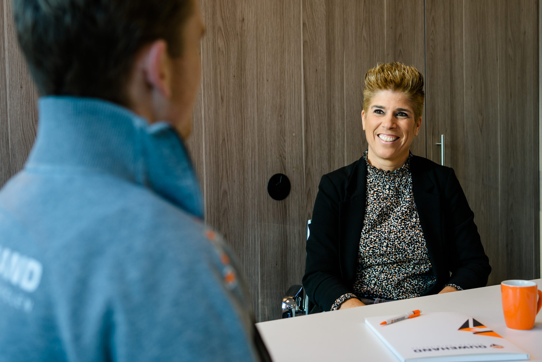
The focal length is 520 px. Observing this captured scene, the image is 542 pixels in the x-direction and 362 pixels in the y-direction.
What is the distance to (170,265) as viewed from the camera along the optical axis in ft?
1.30

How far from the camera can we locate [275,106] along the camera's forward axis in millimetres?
2277

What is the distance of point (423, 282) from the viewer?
1785 mm

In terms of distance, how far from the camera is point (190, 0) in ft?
1.74

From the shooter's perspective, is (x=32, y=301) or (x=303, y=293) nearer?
(x=32, y=301)

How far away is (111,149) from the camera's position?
1.49ft

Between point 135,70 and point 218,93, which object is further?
point 218,93

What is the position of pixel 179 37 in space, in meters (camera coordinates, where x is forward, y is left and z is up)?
(0.52, 0.09, 0.14)

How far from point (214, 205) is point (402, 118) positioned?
2.73 feet

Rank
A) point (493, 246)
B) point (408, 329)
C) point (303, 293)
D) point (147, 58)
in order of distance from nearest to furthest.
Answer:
1. point (147, 58)
2. point (408, 329)
3. point (303, 293)
4. point (493, 246)

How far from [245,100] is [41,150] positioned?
69.4 inches

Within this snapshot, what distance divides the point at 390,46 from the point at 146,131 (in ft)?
7.47

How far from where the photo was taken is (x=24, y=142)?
5.91 ft

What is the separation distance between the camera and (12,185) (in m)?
0.51

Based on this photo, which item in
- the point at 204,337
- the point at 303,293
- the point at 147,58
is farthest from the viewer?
the point at 303,293

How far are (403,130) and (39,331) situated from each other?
5.41 feet

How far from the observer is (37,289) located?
0.42 m

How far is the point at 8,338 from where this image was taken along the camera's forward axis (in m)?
0.43

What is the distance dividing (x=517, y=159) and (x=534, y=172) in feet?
0.59

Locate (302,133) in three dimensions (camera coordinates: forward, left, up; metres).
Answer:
(2.34, -0.14, 0.21)

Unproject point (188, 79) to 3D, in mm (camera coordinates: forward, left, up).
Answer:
(542, 87, 106)

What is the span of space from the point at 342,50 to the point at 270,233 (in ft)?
2.99

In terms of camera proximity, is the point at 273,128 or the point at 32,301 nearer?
the point at 32,301
